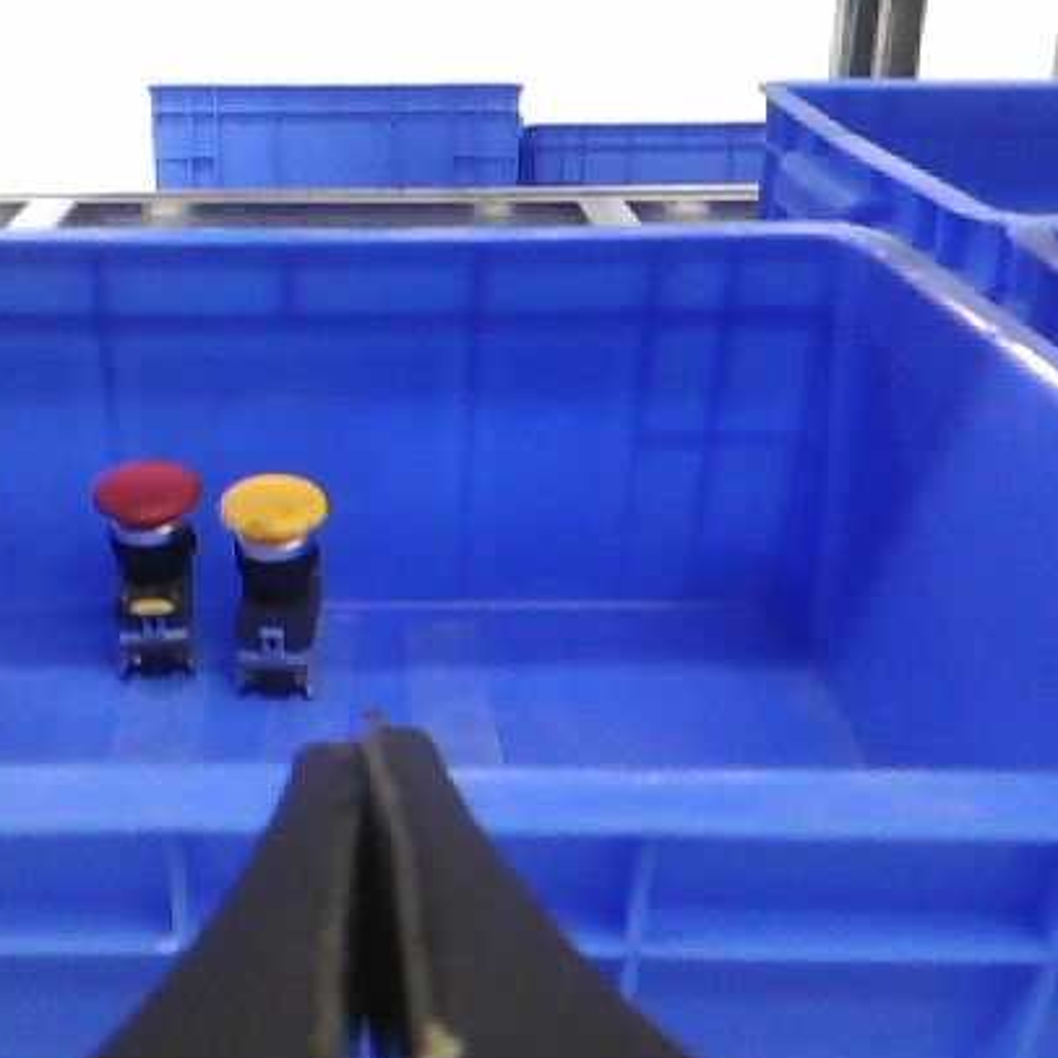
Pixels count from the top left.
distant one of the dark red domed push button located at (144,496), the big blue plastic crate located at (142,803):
the dark red domed push button
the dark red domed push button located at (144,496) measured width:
0.037 m
